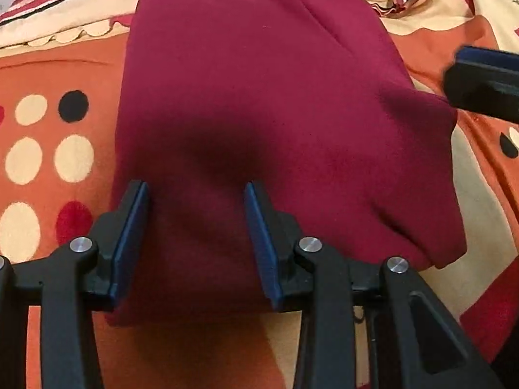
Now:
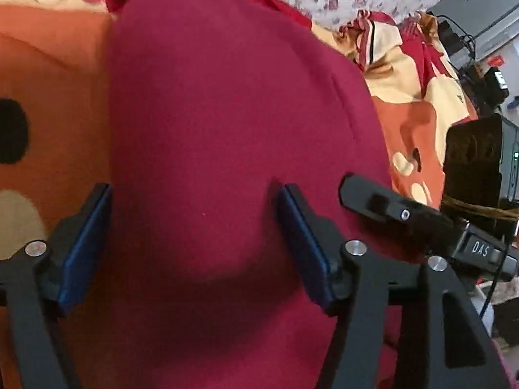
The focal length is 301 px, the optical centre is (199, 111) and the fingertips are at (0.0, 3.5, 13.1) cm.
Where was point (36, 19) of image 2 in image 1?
[92, 46]
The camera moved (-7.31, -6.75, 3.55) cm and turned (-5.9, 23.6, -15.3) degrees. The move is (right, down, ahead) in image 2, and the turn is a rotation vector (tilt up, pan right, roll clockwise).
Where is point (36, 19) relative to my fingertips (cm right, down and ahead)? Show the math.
Match in image 1: (92, 46)
Lens distortion: too large to triangulate
Depth by eye ≈ 17.2 cm
Right of the camera ≈ -10.8 cm
Down from the camera ≈ -6.1 cm
Offset = (right, down, depth) − fingertips = (-10.8, -6.1, 17.2) − (0.0, 3.5, 13.1) = (-10.8, -9.6, 4.1) cm
If I closed now, would that point be between the fingertips? no
